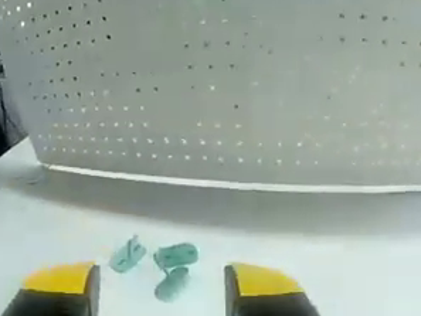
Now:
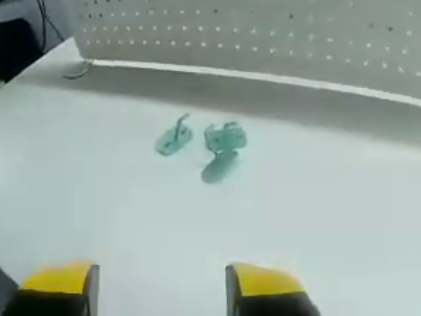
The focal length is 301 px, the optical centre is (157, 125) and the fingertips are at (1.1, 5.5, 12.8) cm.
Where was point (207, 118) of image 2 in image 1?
[159, 234]
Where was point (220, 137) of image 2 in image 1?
[171, 255]
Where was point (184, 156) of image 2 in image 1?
[138, 274]
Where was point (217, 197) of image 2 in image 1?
[173, 314]
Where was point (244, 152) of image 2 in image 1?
[195, 268]
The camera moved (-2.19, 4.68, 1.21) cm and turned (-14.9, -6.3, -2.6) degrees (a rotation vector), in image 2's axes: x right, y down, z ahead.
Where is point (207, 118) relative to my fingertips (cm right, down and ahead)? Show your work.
Match in image 1: (159, 234)
Lens distortion: too large to triangulate
Estimated depth ≈ 37.0 cm
Right of the camera ≈ 6.3 cm
Down from the camera ≈ -0.9 cm
Offset = (right, down, depth) - fingertips = (6.3, -0.9, 37.0) - (1.1, 5.5, 12.8) = (5.2, -6.4, 24.2) cm
Is that point where the fingertips would close? no
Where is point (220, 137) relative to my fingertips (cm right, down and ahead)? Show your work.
Match in image 1: (171, 255)
Lens distortion: too large to triangulate
Estimated depth ≈ 33.1 cm
Right of the camera ≈ 7.1 cm
Down from the camera ≈ 1.4 cm
Offset = (right, down, depth) - fingertips = (7.1, 1.4, 33.1) - (1.1, 5.5, 12.8) = (6.0, -4.1, 20.3) cm
Is that point where the fingertips would close? no
